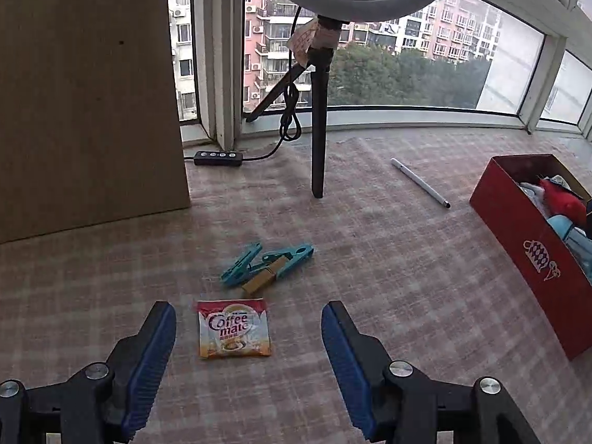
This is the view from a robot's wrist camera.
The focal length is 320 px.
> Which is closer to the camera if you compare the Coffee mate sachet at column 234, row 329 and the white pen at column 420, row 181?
That's the Coffee mate sachet.
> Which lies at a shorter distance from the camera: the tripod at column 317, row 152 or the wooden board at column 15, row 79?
The wooden board is closer to the camera.
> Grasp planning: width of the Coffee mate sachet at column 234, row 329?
Roughly 2.5 inches.
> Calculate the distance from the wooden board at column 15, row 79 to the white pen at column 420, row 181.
The distance is about 21.4 inches.
